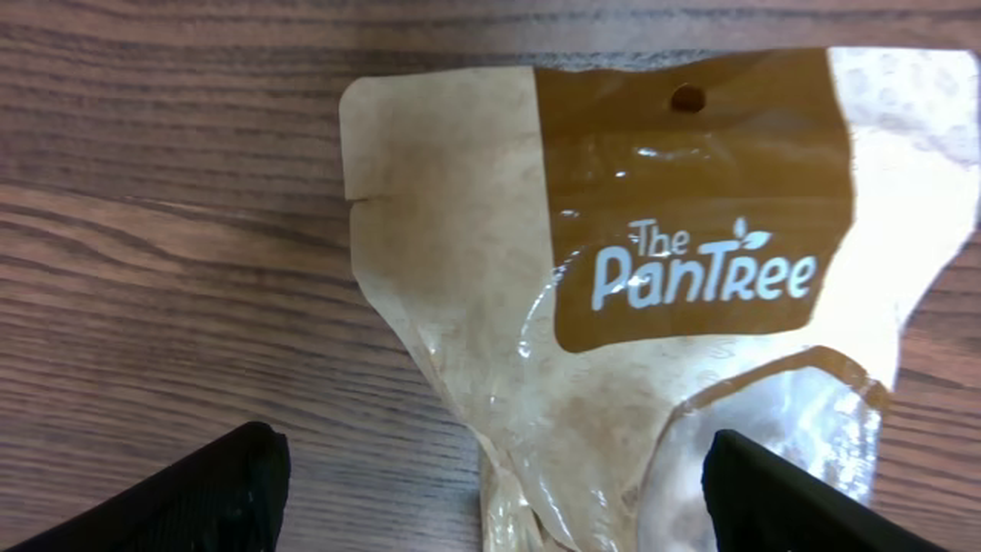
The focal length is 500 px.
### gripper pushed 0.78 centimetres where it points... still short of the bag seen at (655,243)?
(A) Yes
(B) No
A

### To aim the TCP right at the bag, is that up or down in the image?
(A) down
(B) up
B

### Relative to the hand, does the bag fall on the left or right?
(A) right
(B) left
A

